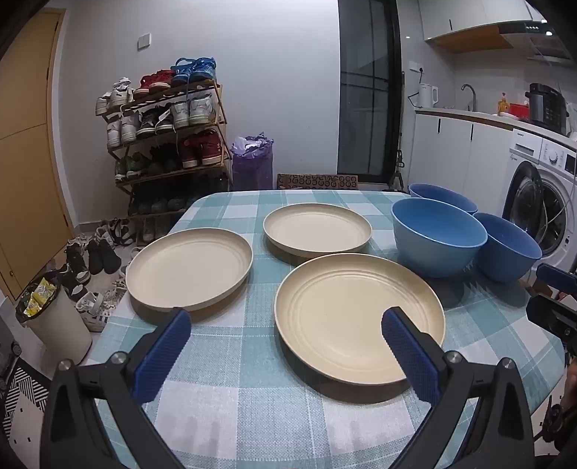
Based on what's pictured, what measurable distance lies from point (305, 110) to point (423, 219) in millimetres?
1046

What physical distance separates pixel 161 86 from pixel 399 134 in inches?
75.54

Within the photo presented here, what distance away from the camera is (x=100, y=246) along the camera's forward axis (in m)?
1.004

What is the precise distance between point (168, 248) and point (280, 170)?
104.6 centimetres

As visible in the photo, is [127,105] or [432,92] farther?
[432,92]

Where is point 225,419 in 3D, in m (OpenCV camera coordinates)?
(-0.053, 0.155, 0.139)

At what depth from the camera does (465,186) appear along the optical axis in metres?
1.218

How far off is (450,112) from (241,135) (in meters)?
1.539

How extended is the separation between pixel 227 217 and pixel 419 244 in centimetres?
38.4

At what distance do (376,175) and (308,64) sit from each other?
1314 millimetres

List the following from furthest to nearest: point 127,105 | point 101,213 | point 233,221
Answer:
point 101,213 > point 127,105 > point 233,221

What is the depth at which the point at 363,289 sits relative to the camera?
27.5 centimetres

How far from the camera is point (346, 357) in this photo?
0.192 metres

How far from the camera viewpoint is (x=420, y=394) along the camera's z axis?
0.195 feet

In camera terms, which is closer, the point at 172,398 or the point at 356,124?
the point at 172,398

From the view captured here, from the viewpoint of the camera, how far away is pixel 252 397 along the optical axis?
0.161 metres

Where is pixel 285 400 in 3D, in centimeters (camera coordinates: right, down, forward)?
(-0.2, 14.4, 15.9)

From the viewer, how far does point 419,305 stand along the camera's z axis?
0.238 metres

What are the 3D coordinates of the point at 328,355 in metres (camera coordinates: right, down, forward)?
(0.038, 0.115, 0.194)

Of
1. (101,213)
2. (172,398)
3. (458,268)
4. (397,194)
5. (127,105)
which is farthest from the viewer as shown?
(101,213)

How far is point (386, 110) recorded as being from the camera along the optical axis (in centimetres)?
172.5

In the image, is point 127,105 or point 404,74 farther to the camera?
point 404,74

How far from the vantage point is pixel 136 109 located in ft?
3.202
